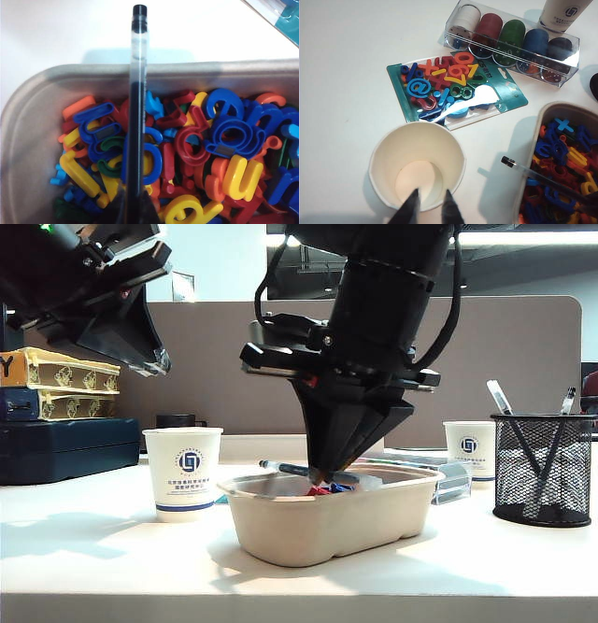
Check whether the distance from the camera to the point at <182, 51> is below 100 millimeters. no
Check whether the distance from the camera to the point at <237, 120> is below 56 millimeters. no
Check whether the distance from the camera to the point at <176, 40> is below 90 millimeters. no
